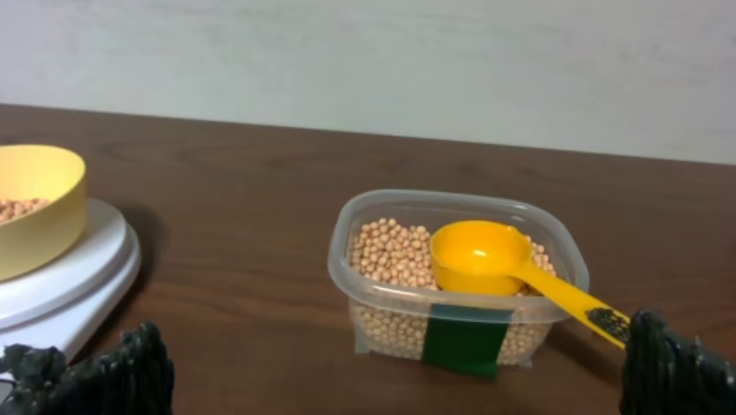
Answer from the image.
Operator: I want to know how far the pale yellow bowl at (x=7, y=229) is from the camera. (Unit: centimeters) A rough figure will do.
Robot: Around 26 cm.
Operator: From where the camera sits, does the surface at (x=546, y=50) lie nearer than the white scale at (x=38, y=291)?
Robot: Nope.
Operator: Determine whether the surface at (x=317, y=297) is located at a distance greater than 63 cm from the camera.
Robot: Nope.
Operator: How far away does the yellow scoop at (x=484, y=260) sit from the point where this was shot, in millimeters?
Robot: Around 304 mm.
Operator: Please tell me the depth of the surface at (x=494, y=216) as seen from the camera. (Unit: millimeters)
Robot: Around 336 mm.
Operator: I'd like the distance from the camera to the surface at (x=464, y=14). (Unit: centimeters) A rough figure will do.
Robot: Around 53 cm.
